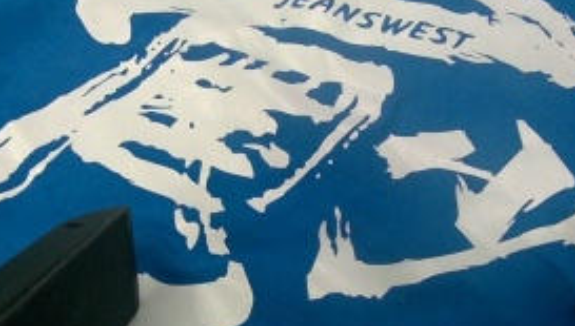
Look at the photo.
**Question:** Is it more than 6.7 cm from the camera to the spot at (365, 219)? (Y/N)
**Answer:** Y.

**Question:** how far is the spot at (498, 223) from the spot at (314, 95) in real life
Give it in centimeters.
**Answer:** 5.5

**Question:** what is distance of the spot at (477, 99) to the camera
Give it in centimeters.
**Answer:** 11.7

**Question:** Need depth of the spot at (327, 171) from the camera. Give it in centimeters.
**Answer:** 10.9

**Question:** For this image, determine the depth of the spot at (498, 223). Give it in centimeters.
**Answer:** 9.9

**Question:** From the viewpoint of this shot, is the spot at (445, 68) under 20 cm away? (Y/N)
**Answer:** Y.

